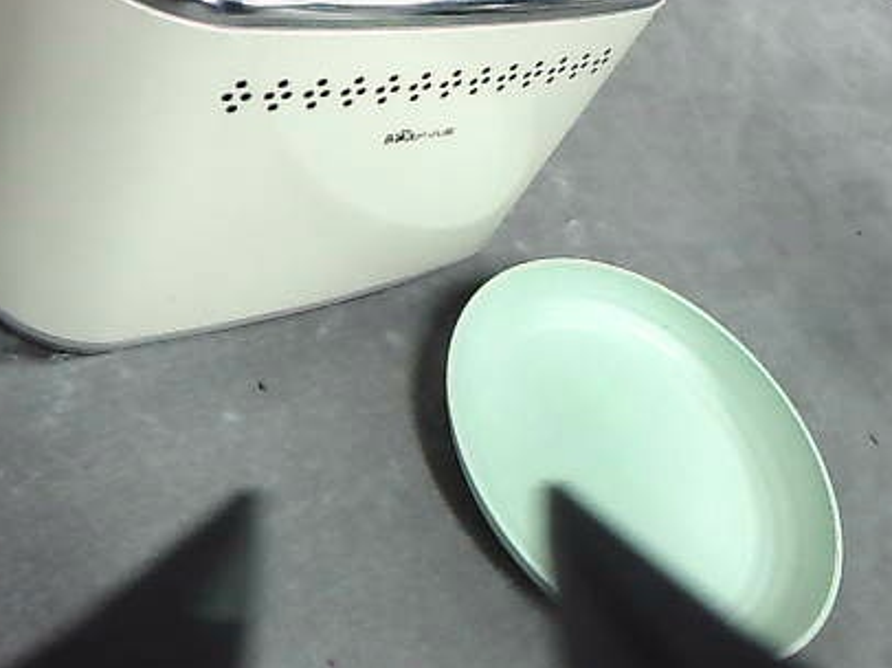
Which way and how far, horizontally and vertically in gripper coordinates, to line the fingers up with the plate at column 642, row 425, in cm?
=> Right: 11.5 centimeters / down: 16.7 centimeters.
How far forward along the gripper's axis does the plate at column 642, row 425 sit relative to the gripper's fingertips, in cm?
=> ~32.3 centimeters.
